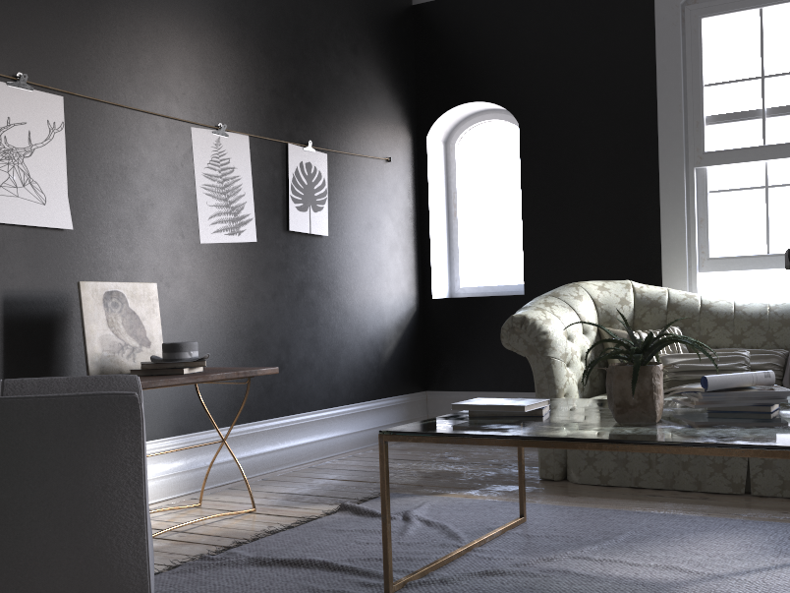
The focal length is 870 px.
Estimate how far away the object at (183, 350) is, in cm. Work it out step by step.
Opposite edges: (150, 357), (209, 355)
Actual size ≈ 27.7 cm
Size in the image = √((209 − 150)² + (357 − 355)²) = 59 px
Depth = focal length × actual size ÷ size in the image = 870 × 27.7 ÷ 59 = 408.5 cm
